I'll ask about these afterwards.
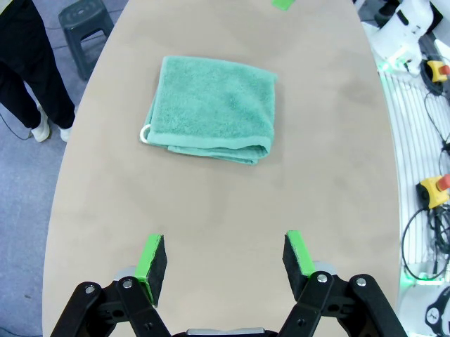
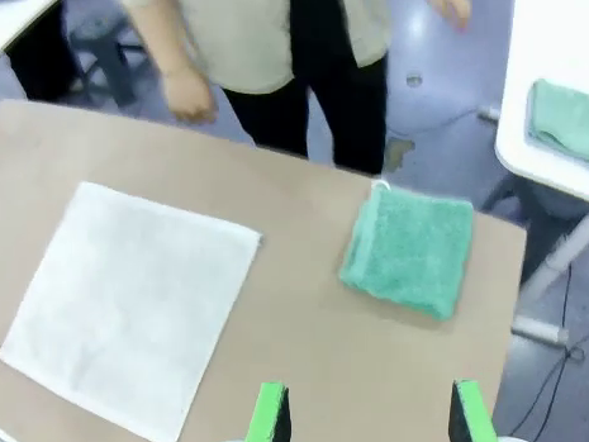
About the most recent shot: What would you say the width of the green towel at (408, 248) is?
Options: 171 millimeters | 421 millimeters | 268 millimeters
171 millimeters
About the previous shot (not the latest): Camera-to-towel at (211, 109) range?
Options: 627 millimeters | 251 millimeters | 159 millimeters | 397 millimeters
397 millimeters
